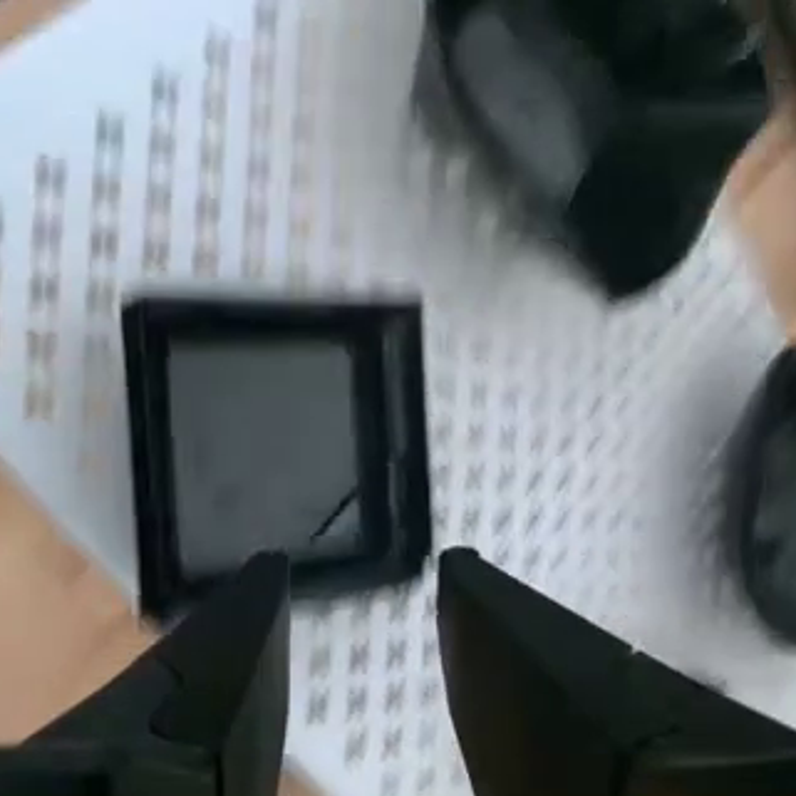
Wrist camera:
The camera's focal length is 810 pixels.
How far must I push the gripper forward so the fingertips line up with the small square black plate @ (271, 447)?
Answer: ~5.4 centimeters.
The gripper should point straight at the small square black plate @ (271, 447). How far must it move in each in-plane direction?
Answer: Left: 1.5 centimeters; up: 0.2 centimeters.
